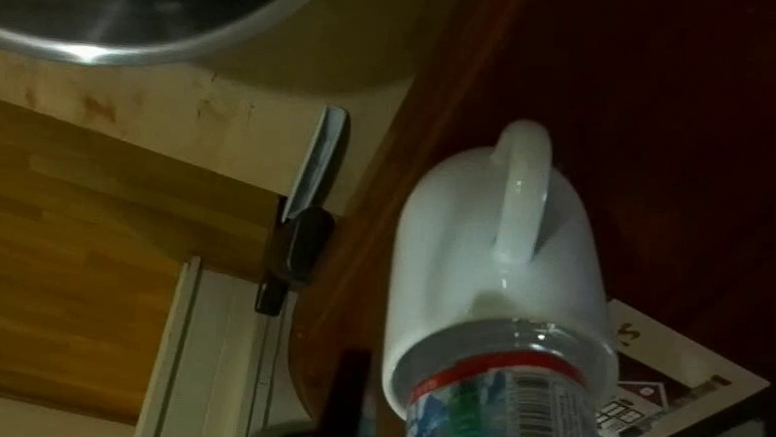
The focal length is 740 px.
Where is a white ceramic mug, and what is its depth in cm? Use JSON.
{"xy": [493, 244], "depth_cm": 24.1}
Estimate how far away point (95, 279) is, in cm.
199.0
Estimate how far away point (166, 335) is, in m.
1.82
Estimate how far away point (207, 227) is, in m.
1.83
